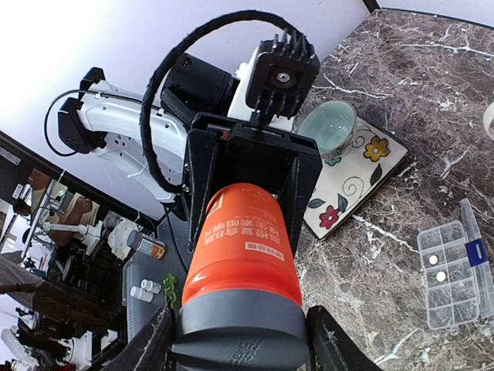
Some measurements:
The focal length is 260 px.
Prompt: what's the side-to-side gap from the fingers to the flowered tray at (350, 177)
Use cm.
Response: right by 18.5

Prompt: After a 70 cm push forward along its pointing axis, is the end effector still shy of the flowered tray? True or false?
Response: false

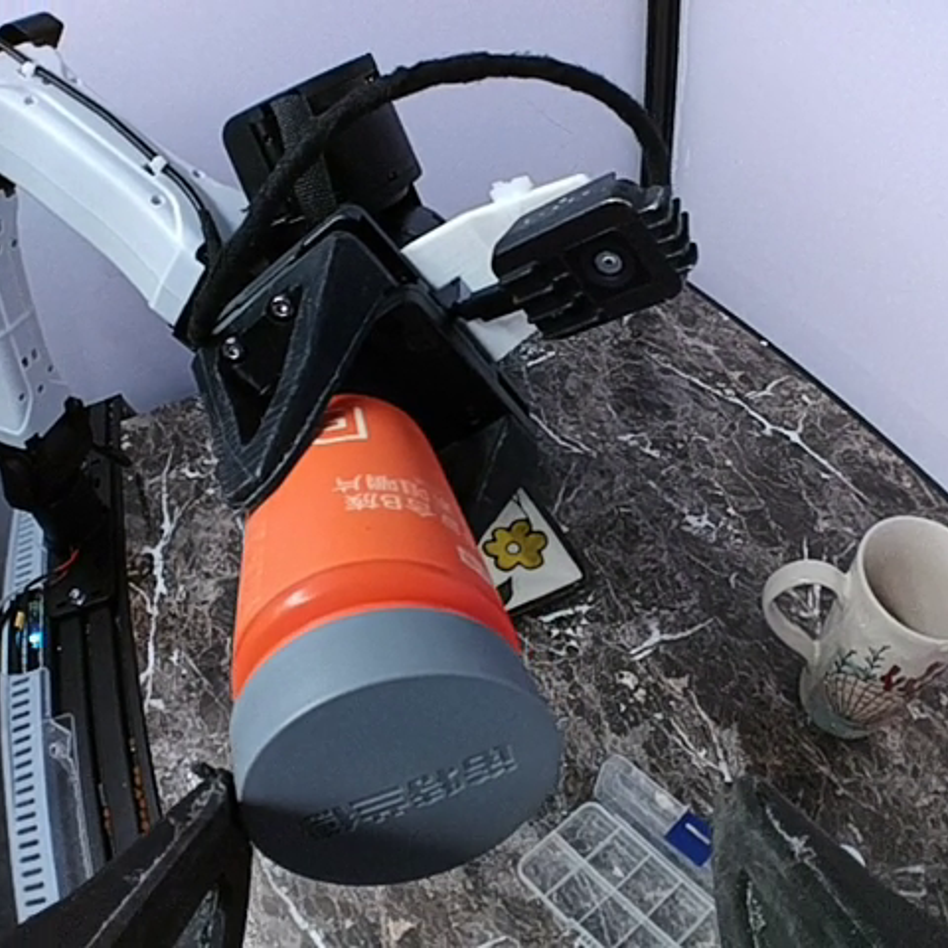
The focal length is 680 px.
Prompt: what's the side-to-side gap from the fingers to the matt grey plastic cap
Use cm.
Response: left by 1.2

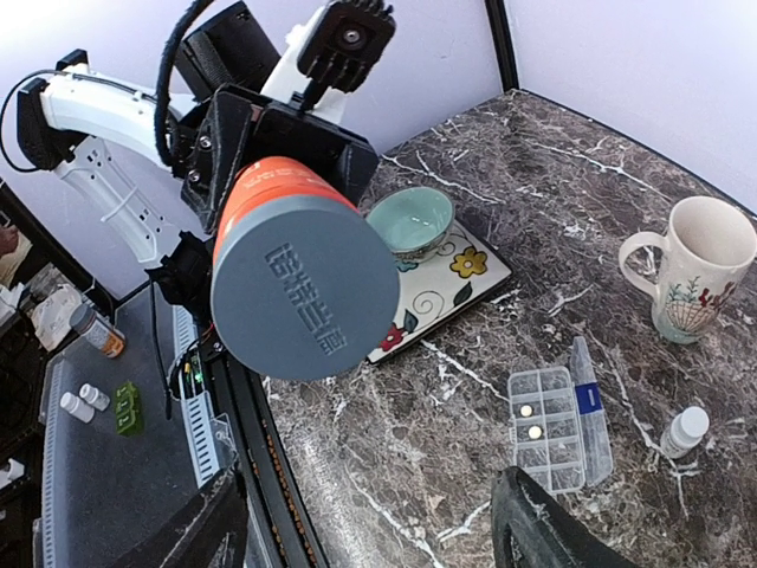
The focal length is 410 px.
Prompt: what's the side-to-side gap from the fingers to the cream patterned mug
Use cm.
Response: right by 34.0

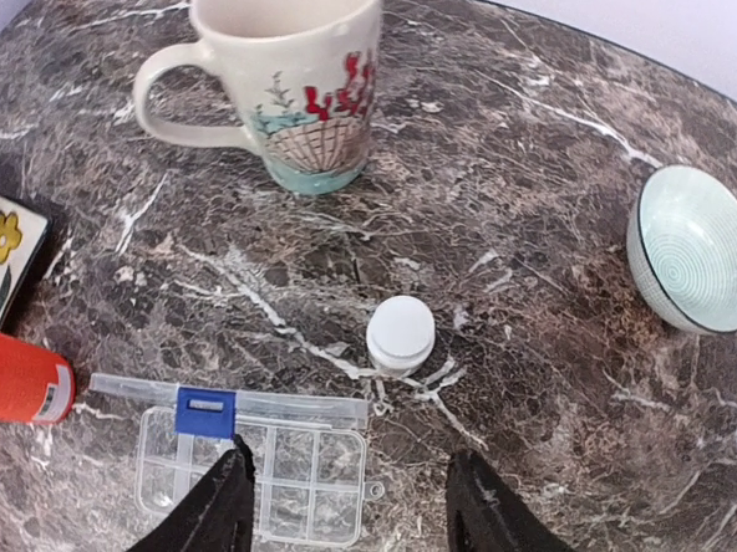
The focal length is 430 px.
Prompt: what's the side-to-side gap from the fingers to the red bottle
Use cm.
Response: left by 18.6

